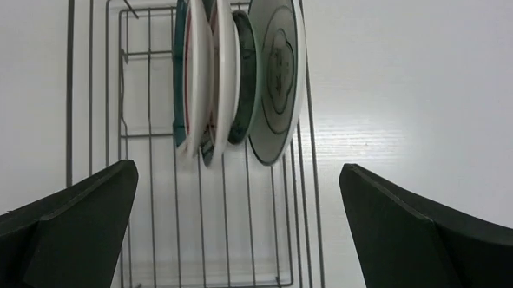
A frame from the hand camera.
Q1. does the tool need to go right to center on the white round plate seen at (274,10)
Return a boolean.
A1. true

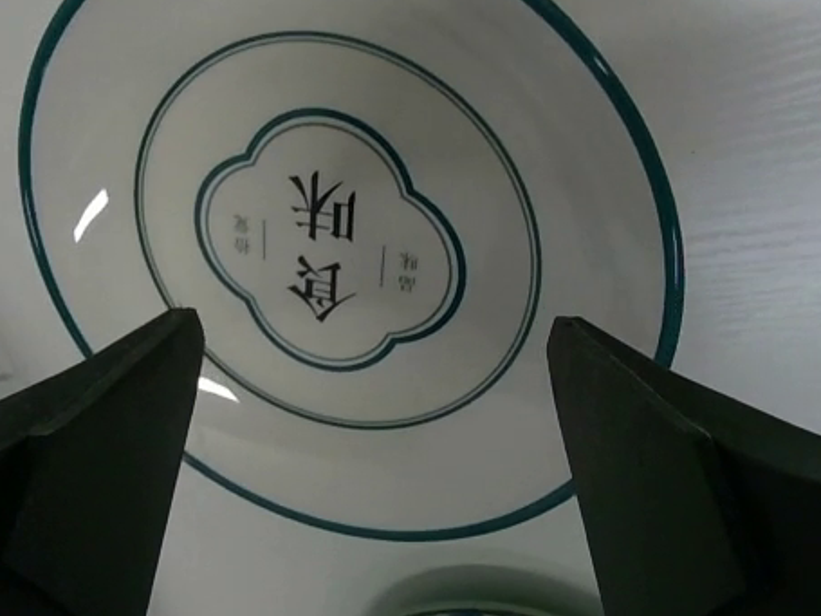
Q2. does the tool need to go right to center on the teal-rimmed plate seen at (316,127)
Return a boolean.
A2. false

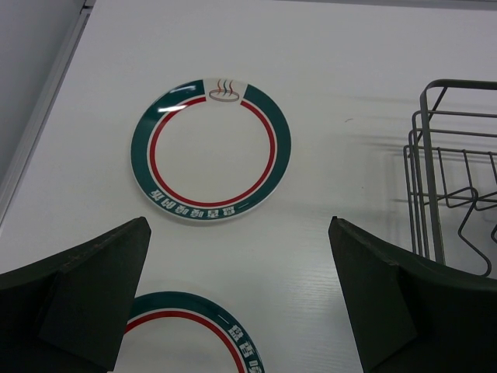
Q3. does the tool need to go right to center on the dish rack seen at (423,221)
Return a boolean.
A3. true

